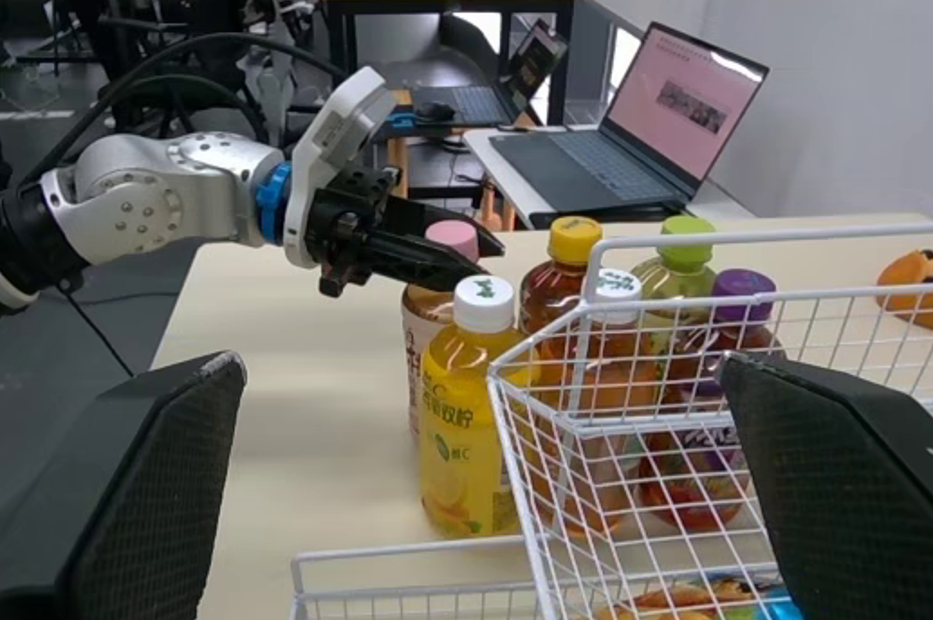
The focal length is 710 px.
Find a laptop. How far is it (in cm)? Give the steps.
Position in the image: (684, 96)
Edges: (549, 201), (745, 60)
Apparent span = sqrt((745 - 549)^2 + (201 - 60)^2) = 241 px
Actual span: about 35.7 cm
Depth = focal length * actual span / apparent span = 710 * 35.7 / 241 = 105.2 cm
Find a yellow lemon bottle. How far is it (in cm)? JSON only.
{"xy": [468, 498], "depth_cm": 37.9}
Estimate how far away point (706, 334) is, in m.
0.33
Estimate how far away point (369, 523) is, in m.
0.42
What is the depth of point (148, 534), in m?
0.07
